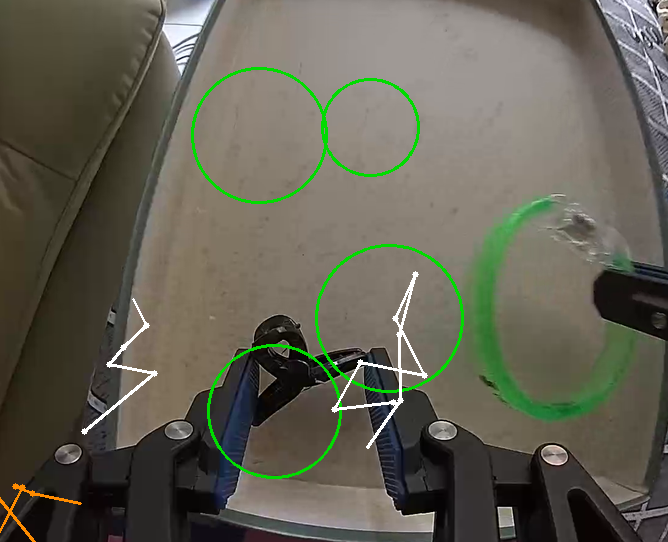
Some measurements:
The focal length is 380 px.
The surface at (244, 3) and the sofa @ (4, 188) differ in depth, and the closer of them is the surface at (244, 3).
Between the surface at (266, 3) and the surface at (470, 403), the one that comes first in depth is the surface at (470, 403).
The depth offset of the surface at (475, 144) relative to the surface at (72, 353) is -248 millimeters.
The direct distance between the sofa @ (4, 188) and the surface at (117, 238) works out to 199 millimeters.
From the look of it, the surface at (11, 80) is 233 millimeters from the camera.
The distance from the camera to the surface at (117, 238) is 439 millimeters.
